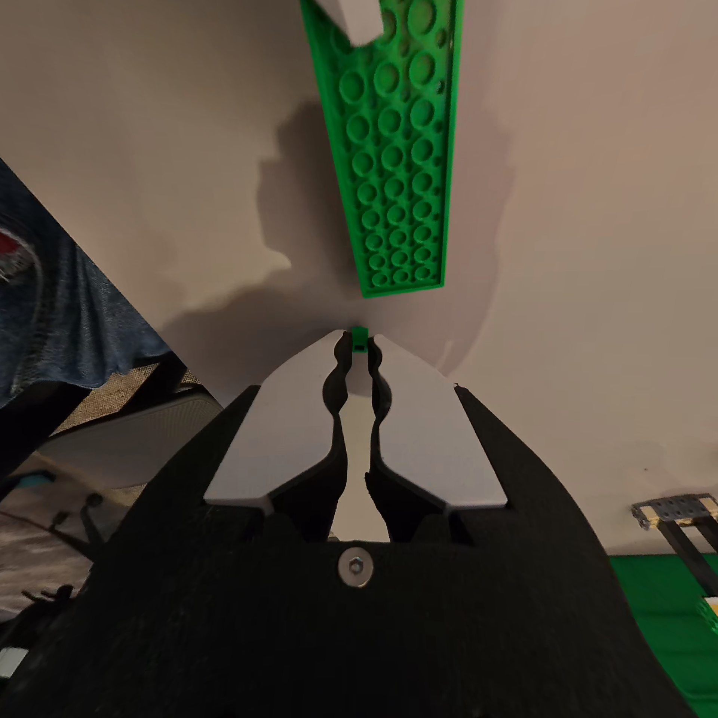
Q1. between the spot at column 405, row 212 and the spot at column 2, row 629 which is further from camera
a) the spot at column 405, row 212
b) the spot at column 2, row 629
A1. b) the spot at column 2, row 629

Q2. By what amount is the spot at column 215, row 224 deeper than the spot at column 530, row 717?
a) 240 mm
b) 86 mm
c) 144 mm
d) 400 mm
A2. b) 86 mm

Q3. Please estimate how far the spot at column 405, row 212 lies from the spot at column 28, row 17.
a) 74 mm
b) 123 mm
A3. b) 123 mm

